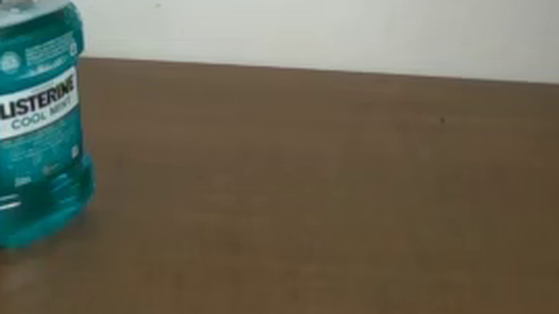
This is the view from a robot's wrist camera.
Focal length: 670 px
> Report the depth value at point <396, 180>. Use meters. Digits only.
0.47
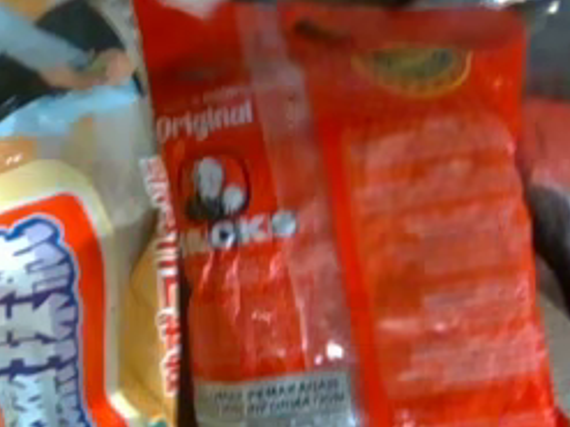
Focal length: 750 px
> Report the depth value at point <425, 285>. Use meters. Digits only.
0.18
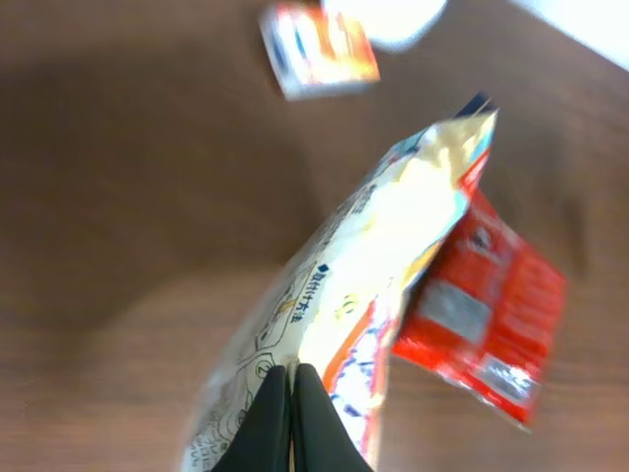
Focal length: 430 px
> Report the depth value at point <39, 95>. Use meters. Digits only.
0.22
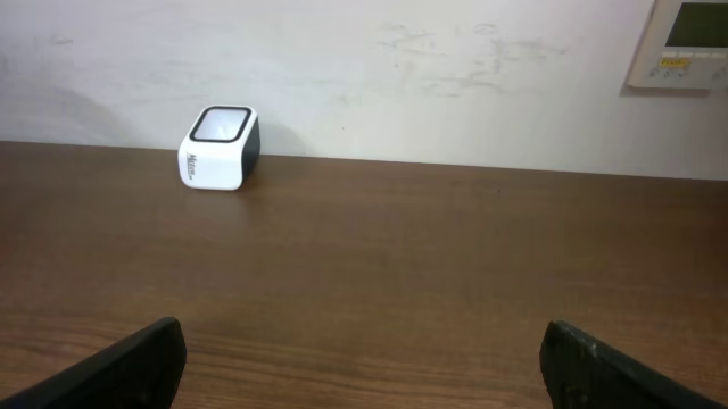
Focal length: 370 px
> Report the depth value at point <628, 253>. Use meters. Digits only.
0.41
